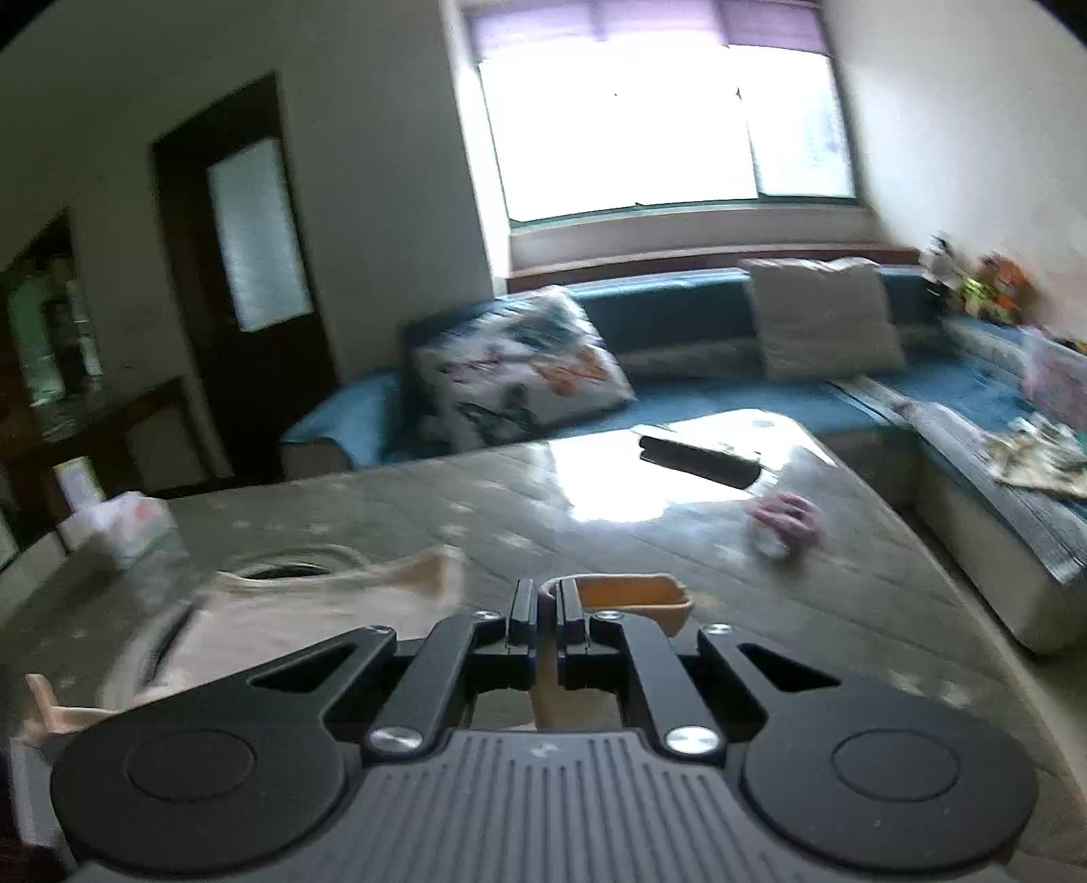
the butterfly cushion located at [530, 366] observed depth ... 1605 millimetres
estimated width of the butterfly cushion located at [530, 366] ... 595 millimetres
